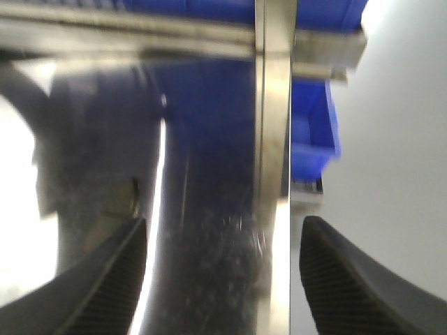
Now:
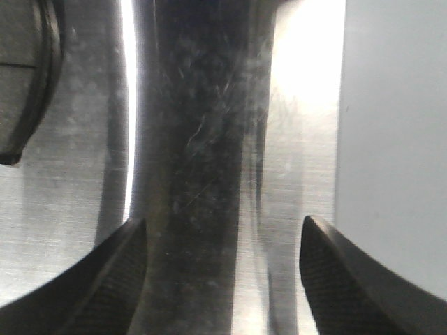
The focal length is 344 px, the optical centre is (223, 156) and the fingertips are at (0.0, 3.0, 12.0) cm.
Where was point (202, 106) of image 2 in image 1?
[211, 243]
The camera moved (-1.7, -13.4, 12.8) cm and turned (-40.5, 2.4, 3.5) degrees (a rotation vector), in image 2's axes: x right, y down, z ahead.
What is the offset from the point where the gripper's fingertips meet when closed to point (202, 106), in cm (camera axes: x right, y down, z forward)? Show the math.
Same point in image 1: (211, 243)
Lens distortion: small
Corrected for the turn = (211, 243) rotated by (40.5, -2.4, -3.5) degrees = (192, -13)
Shift in y = -13 - 106 = -119 px
Pixels from centre = -13 - 156 = -169 px
Depth = (focal length × move down - pixels from centre × move ahead) / shift = (344 × (-13.4) - (-169) × 12.8) / (-119) = (-4609.6 - (-2163.2)) / (-119) = -2446.4 / (-119) = 20.6 cm
Right of the camera = (x - centre x) × depth / focal length = (202 - 223) × 20.6 / 344 = -1.3 cm
Down from the camera = (y - centre y) × depth / focal length = (106 - 156) × 20.6 / 344 = -3.0 cm
From the fingertips = (right, down, depth) - fingertips = (-1.3, -3.0, 20.6) - (0.0, 3.0, 12.0) = (-1.3, -6.0, 8.6) cm
If I closed now, would that point be between the fingertips? no
